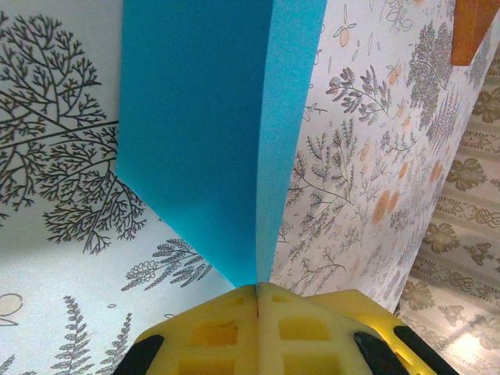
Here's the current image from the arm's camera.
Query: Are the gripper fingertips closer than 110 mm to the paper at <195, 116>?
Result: Yes
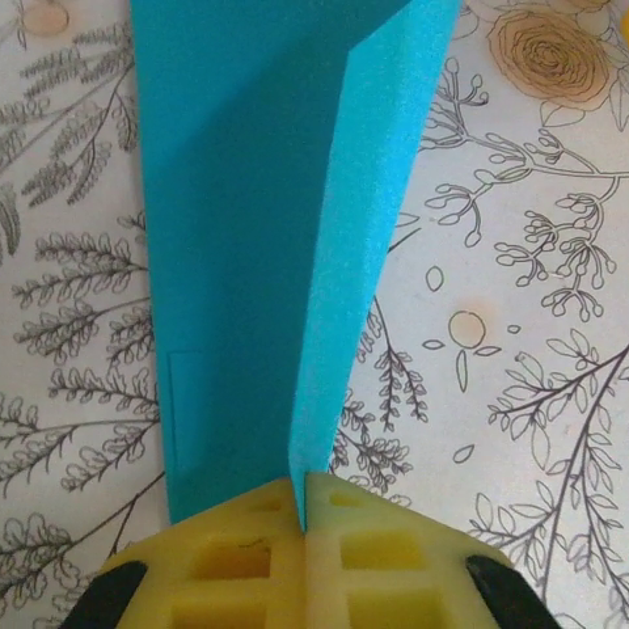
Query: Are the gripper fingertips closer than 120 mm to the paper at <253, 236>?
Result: Yes
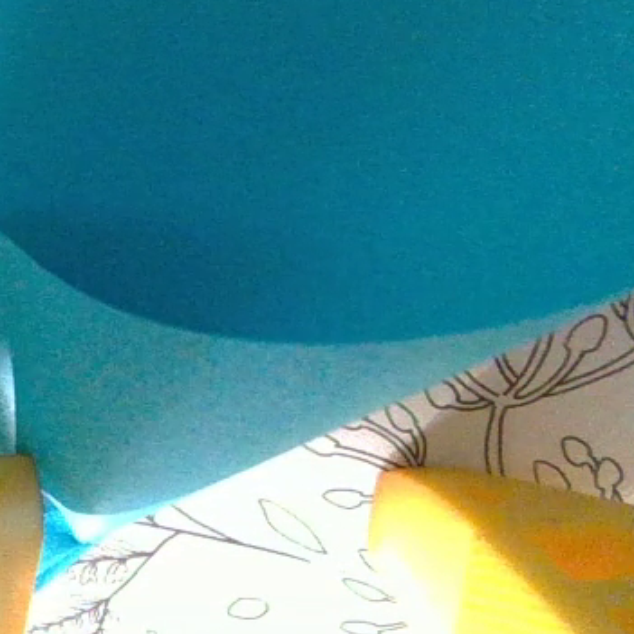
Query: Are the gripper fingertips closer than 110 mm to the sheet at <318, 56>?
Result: Yes
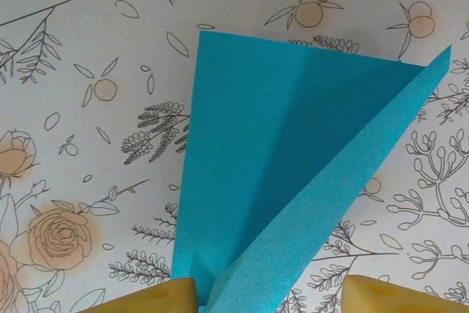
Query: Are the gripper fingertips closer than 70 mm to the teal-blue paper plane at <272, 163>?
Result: Yes
